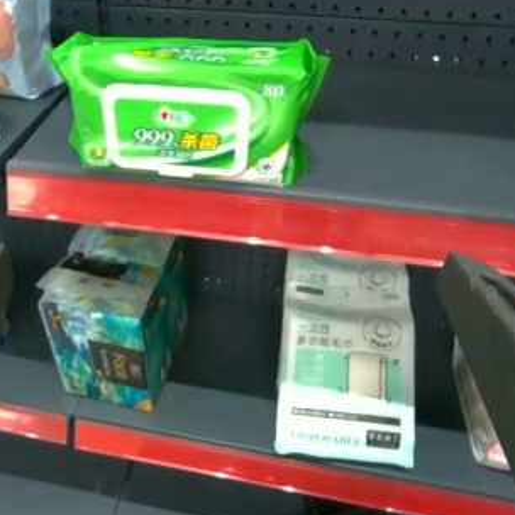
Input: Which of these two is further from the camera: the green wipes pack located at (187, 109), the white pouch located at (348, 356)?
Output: The white pouch.
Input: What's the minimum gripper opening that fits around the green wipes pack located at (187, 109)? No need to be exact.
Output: 105 mm.
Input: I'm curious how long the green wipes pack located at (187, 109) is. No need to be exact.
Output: 181 mm.
